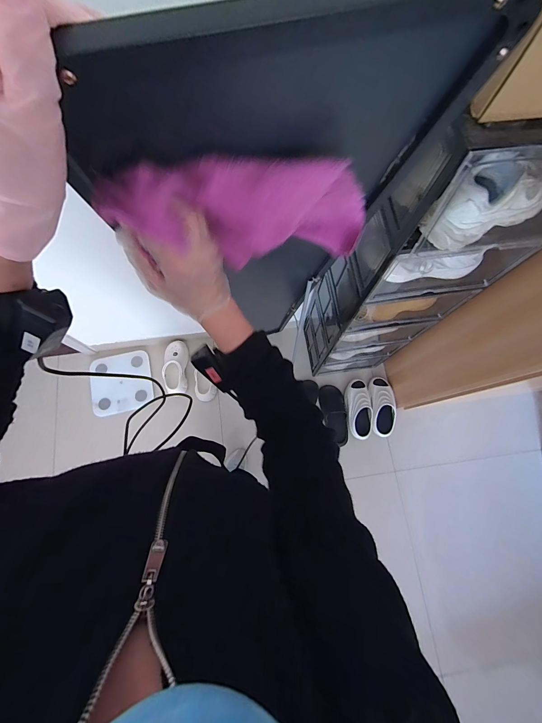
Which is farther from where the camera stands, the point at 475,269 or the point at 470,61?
the point at 475,269

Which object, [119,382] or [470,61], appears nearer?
[470,61]

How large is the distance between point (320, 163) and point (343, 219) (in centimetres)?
7.5

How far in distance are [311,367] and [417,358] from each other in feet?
1.526

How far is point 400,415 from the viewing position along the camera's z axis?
2.294 metres

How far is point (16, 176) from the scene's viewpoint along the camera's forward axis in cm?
16.8

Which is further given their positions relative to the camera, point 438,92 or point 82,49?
point 438,92

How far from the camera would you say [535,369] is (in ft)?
2.253

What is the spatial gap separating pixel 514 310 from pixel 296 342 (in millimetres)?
852

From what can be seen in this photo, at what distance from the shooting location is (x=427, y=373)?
42.89 inches

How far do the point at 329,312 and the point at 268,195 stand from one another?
810 mm

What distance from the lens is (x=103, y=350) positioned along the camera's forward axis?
4.602ft

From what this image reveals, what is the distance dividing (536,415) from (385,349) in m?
0.773

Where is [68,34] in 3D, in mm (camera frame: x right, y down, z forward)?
(-100, -161, 150)

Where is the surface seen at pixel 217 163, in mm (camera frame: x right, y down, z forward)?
(-45, -165, 254)

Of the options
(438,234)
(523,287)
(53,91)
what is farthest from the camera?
(523,287)

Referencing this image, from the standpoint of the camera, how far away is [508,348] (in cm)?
75.0

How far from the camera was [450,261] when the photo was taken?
68.6 cm

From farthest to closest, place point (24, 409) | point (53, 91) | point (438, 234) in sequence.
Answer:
point (24, 409), point (438, 234), point (53, 91)

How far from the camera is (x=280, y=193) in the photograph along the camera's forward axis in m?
0.278

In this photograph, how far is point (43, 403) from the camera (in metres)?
1.352

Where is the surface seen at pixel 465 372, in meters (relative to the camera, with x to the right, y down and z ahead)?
(0.579, 0.032, 0.904)

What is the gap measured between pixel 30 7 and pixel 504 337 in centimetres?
93.3
